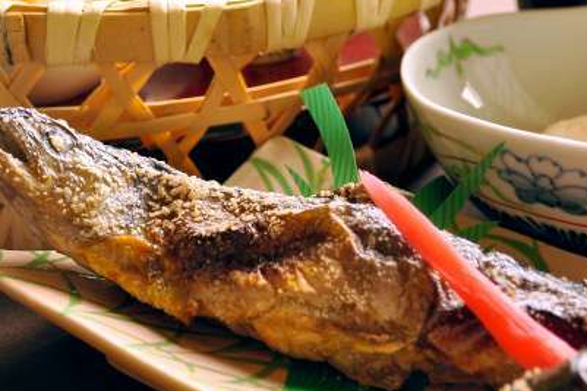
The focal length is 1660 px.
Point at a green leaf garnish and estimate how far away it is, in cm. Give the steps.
Location: (333, 133)
Endpoints: (315, 87), (350, 183)
Span in the image = √((350 - 315)² + (183 - 87)²) = 102 px
Real span ≈ 3.2 cm
Depth = focal length · real span / span in the image = 1660 · 3.2 / 102 = 52.1 cm
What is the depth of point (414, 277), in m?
0.441
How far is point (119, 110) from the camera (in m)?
0.512
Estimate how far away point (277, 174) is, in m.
0.533
